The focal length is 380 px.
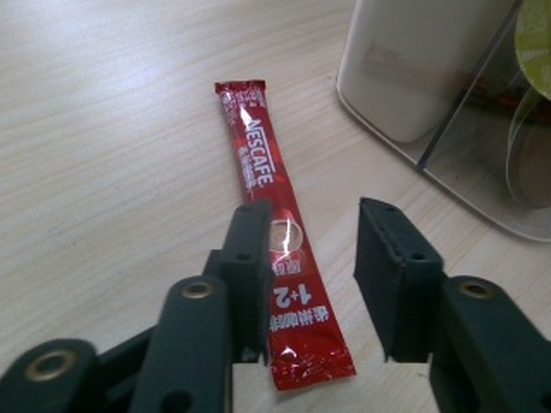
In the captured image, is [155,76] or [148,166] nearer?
[148,166]

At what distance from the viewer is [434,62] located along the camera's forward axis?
0.15 metres

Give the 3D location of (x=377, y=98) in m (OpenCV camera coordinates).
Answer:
(0.051, -0.053, 0.184)

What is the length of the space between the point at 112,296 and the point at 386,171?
135 mm

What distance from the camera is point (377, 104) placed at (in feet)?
0.61

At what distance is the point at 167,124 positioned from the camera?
187 mm

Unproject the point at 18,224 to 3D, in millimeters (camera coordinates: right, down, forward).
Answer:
(-100, 7, 145)

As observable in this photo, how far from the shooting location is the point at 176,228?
0.501ft

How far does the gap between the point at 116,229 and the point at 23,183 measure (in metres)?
0.05

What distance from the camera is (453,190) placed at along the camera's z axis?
17.7 cm

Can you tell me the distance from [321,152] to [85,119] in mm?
117

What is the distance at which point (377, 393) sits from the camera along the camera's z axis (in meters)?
0.12

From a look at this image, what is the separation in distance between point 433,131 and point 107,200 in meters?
0.15

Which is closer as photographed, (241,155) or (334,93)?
(241,155)

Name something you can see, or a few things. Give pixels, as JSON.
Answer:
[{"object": "single red nescafe stick", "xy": [278, 233]}]

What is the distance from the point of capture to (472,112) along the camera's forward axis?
153mm

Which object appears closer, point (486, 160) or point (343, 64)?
point (486, 160)

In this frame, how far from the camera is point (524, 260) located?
6.46 inches
